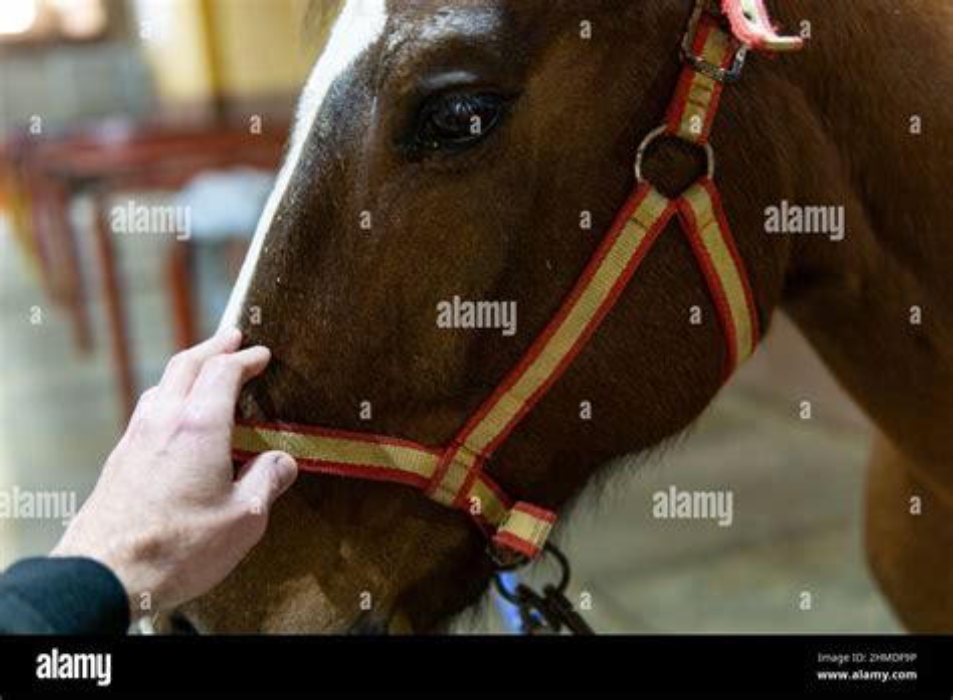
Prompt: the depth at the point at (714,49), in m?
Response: The camera sees the point at (714,49) at a depth of 0.937 m.

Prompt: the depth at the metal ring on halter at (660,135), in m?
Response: The camera sees the metal ring on halter at (660,135) at a depth of 0.945 m.

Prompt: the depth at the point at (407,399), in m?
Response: The camera sees the point at (407,399) at a depth of 0.965 m.

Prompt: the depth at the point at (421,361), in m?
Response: The camera sees the point at (421,361) at a depth of 0.959 m.

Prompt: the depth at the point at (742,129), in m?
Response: The camera sees the point at (742,129) at a depth of 0.956 m.

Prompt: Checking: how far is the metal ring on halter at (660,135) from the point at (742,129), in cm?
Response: A straight line from the metal ring on halter at (660,135) to the point at (742,129) would be 5.1 cm long.

